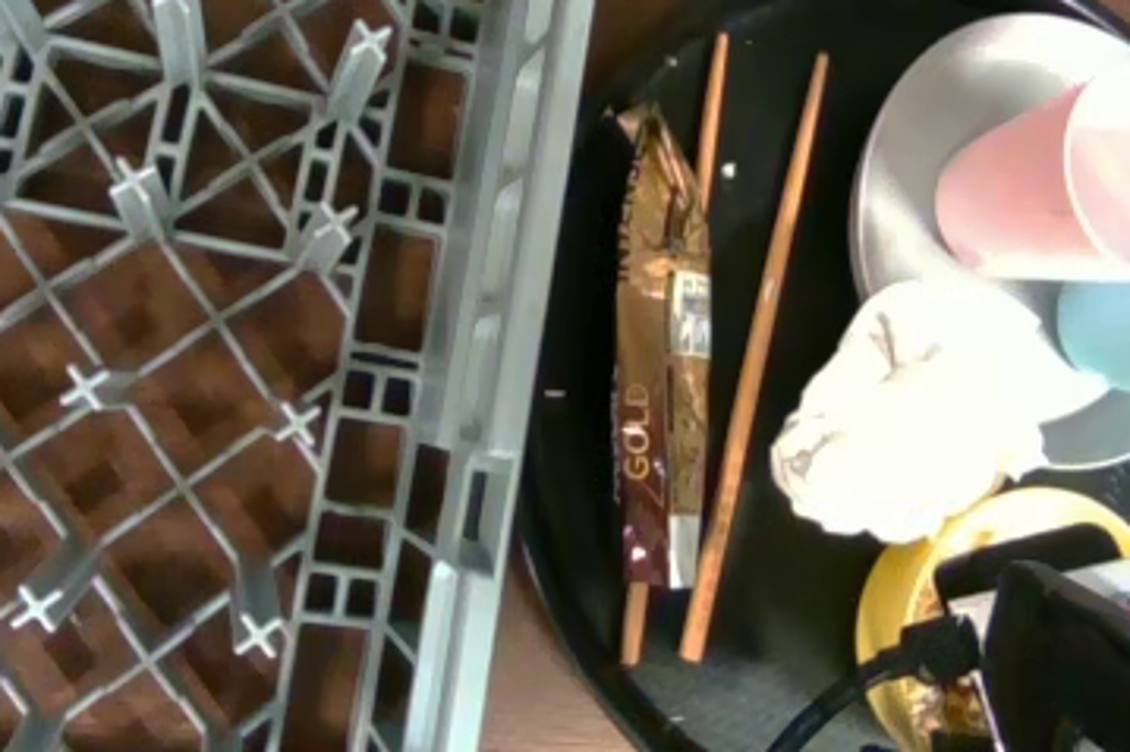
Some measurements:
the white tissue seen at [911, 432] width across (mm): 108
